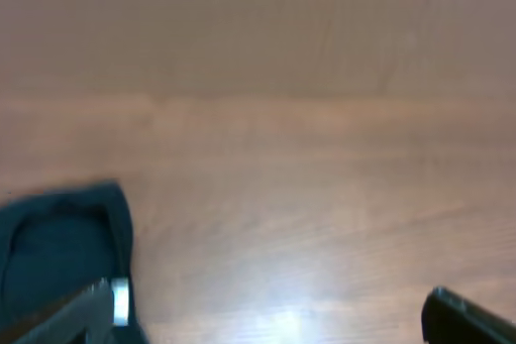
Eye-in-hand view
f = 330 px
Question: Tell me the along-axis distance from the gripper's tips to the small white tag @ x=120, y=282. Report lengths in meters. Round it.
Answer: 0.15 m ahead.

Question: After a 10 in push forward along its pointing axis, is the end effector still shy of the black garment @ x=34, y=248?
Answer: no

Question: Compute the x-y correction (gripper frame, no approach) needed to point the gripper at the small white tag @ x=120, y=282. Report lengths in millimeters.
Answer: Move 136 mm left and 140 mm down.

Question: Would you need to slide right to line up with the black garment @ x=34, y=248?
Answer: no

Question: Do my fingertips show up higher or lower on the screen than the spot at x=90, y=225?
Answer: The fingertips are lower in the frame.

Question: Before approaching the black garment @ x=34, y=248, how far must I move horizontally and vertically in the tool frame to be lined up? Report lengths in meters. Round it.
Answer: It's 0.21 m left and 0.11 m down in the gripper's frame.

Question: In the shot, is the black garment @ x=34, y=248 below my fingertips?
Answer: No.

